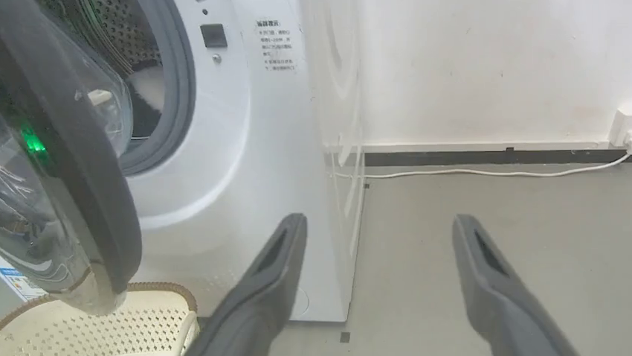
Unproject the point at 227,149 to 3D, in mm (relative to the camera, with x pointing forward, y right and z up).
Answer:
(463, -106, 33)

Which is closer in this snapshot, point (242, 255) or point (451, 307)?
point (242, 255)

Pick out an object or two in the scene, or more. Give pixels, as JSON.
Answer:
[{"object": "white cable", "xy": [491, 173]}, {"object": "door", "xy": [97, 185]}]

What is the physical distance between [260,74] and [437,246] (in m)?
0.540

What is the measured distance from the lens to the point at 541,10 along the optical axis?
2.435 feet

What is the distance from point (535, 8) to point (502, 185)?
0.410 meters

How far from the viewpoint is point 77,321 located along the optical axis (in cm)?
59.9

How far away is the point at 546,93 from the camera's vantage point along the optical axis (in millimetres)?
826

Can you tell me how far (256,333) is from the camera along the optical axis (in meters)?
0.075

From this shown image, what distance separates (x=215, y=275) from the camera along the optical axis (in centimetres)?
57.8

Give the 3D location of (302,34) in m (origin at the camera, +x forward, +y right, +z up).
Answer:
(0.354, -0.012, 0.133)

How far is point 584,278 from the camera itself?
2.002ft

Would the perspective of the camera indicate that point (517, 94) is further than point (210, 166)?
Yes

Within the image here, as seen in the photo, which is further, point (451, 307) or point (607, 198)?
point (607, 198)

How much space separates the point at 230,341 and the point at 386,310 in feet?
2.030

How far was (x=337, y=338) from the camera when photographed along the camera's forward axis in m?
0.610

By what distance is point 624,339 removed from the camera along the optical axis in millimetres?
500

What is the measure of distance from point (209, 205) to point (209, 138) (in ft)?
0.294
